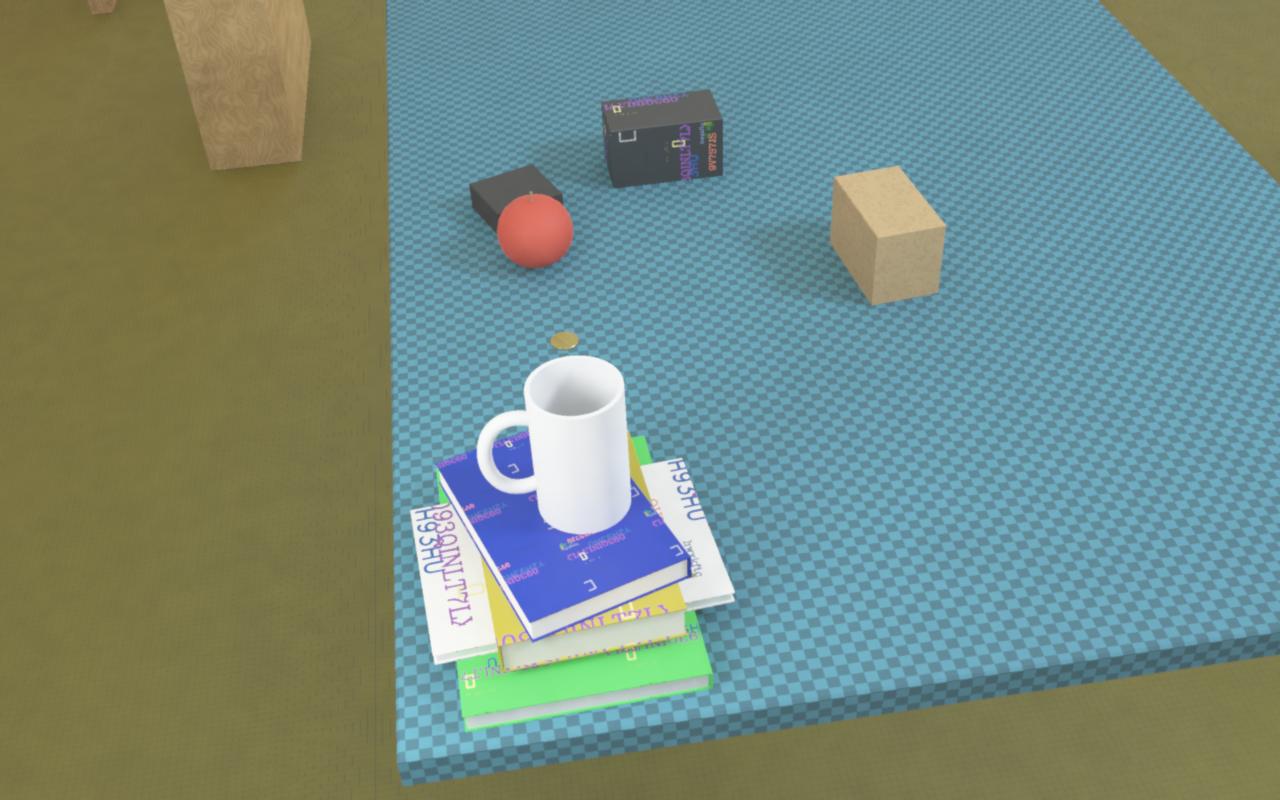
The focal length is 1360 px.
1. Tell me which of the mug at x=570, y=446 and pixel x=453, y=187 sits nearer to the lens.
Options: pixel x=453, y=187 | the mug at x=570, y=446
the mug at x=570, y=446
2. Let me know whether the book at x=552, y=558 is farther from the camera than 2 feet.
Options: Yes | No
Yes
3. Say how far the mug at x=570, y=446 is from the box at x=662, y=138.
Options: 0.6 feet | 3.4 feet | 1.1 feet | 1.9 feet
1.9 feet
4. From where the camera sits, does pixel x=1008, y=647 lie nearer than pixel x=725, y=83?
Options: No | Yes
Yes
5. Measure pixel x=453, y=187 to the book at x=552, y=558, straight line.
Options: 3.7 feet | 6.6 feet | 2.1 feet
2.1 feet
6. What's the z-distance of pixel x=938, y=165 from the camera?
Options: 3.3 feet | 6.7 feet | 4.7 feet | 9.6 feet
4.7 feet
7. For this photo, is pixel x=981, y=501 or the box at x=662, y=138 closer to the camera?
Options: the box at x=662, y=138 | pixel x=981, y=501
pixel x=981, y=501
